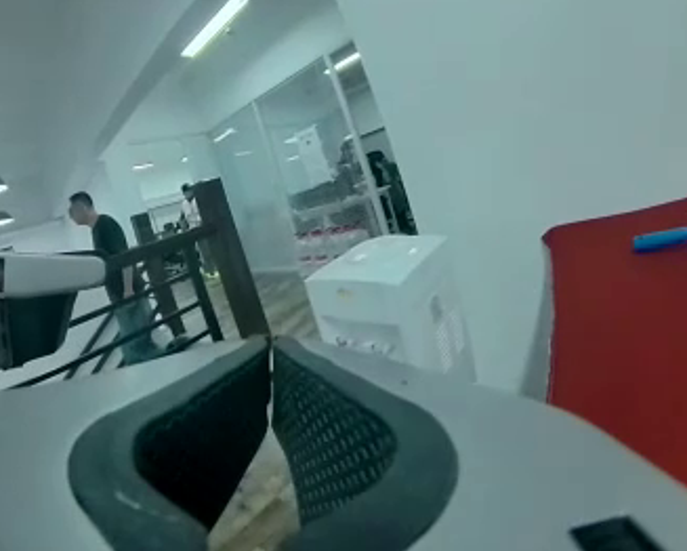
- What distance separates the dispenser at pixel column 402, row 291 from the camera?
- 67.1 cm
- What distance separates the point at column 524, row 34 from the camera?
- 65.3 cm
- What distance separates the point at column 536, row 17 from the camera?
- 61.5 cm
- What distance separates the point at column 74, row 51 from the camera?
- 185.0 cm
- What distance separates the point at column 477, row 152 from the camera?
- 86.3 cm
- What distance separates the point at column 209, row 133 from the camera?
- 406.2 cm
